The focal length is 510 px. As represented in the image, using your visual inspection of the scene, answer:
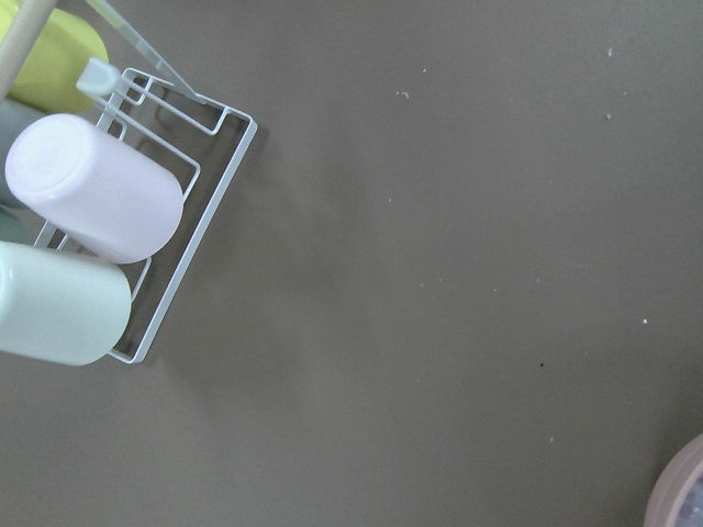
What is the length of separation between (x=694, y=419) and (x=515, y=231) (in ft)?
0.595

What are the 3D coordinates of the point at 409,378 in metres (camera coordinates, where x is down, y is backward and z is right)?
(0.085, -0.388, 0.043)

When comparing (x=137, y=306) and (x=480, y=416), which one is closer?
(x=480, y=416)

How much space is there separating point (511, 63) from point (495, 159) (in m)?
0.083

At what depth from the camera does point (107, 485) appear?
0.408 m

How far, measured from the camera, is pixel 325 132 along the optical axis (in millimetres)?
427

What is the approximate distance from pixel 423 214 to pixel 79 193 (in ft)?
0.791

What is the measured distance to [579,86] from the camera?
0.404m

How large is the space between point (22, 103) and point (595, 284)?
16.63 inches

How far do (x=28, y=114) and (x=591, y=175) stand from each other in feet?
1.320

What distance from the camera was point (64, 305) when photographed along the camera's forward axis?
0.297 m

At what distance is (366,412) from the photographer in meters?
0.389

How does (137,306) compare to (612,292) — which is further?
(137,306)

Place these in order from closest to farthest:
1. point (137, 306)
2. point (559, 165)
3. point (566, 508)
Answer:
point (566, 508)
point (559, 165)
point (137, 306)

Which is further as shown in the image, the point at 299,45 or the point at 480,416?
the point at 299,45

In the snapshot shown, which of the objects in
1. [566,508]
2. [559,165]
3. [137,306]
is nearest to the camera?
[566,508]

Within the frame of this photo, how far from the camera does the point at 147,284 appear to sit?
42.9 cm

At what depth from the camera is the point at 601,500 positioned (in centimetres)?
35.8

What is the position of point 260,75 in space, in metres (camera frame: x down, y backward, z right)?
(-0.166, -0.443, -0.079)

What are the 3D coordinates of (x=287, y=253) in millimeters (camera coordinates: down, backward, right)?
(-11, -416, -53)

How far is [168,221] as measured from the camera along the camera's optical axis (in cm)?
33.8

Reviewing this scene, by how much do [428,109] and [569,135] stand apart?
0.367ft

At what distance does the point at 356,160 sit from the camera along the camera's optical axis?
419 millimetres
